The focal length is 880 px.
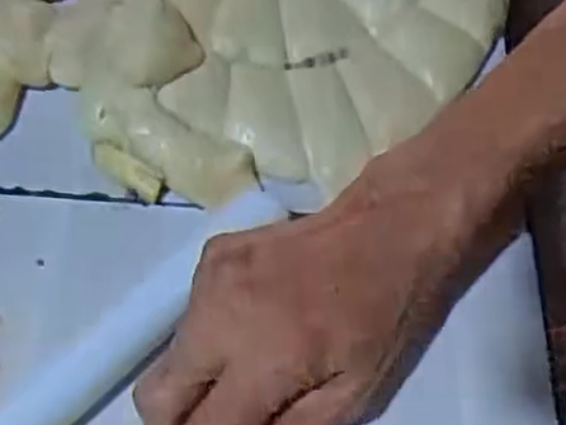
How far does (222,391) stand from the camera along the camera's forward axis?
30.5 cm

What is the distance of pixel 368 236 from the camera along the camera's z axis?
0.334 m

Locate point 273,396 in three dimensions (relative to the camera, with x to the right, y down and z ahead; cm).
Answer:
(-0.3, 6.4, 30.2)

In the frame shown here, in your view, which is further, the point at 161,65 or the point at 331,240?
the point at 161,65

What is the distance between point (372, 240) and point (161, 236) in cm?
11.0

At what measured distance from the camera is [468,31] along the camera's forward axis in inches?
18.15

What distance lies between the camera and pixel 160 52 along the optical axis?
1.379ft

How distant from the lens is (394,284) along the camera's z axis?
1.067 ft

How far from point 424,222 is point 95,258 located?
0.147 metres

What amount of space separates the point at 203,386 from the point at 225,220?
111 mm

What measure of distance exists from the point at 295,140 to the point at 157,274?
96 mm

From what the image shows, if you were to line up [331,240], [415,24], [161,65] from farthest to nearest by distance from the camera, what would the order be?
[415,24], [161,65], [331,240]

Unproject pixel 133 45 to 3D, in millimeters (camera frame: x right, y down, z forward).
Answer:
(-71, -80, 422)

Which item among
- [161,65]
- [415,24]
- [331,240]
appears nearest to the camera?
[331,240]

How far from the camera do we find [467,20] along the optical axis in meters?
0.463

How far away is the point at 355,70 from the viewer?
44.9 centimetres

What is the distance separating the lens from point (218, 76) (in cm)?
43.0

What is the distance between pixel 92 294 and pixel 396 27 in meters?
0.208

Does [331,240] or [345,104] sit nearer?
[331,240]

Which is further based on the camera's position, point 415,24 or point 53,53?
point 415,24

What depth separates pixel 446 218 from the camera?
0.337 meters

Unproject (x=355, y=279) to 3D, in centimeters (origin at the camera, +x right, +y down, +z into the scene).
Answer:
(2.6, 2.5, 32.1)

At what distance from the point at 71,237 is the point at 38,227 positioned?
0.016m
